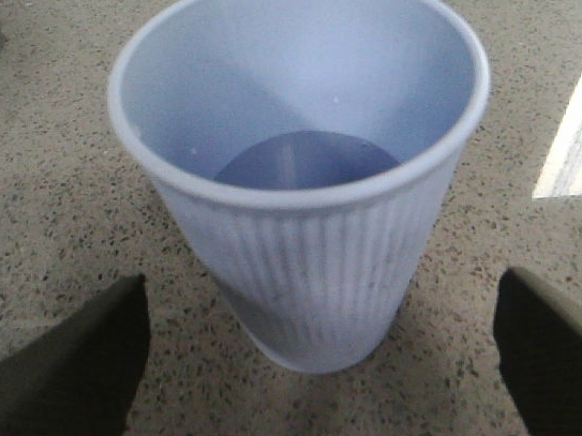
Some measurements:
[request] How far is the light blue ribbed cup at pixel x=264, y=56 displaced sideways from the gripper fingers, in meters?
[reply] 0.020 m to the left
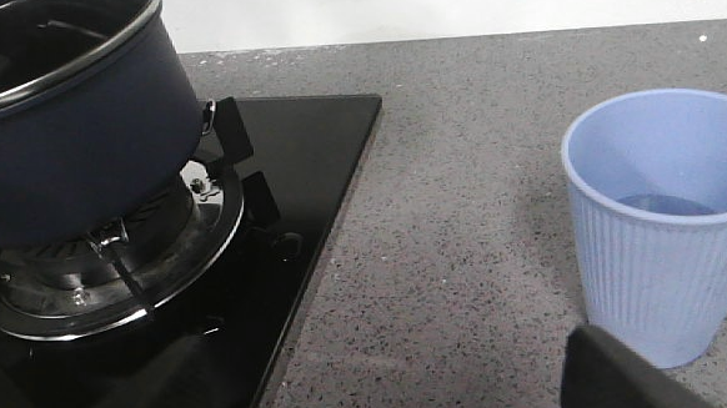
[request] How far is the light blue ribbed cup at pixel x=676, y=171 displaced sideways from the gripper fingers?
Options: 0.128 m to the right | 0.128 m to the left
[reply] 0.128 m to the right
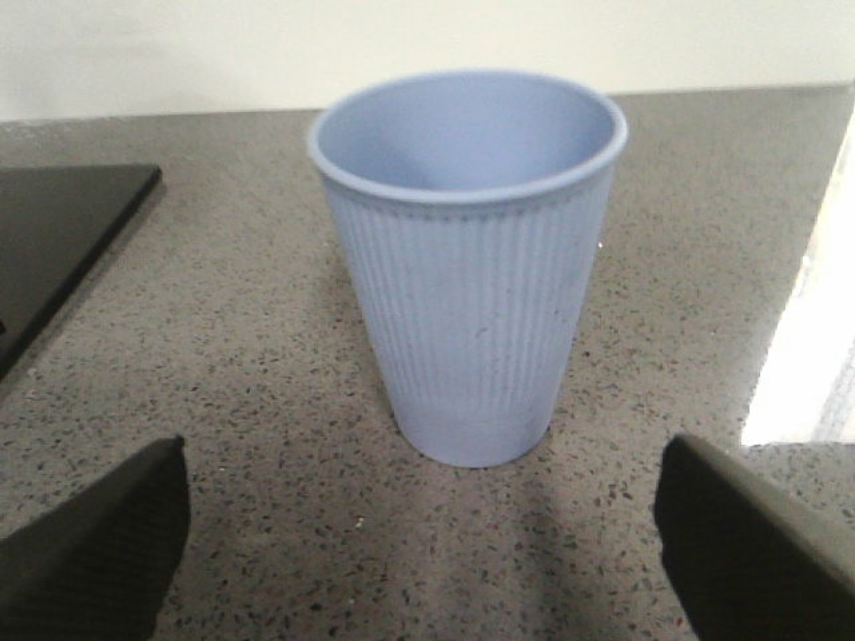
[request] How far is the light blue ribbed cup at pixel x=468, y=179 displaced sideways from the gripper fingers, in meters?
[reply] 0.011 m to the right
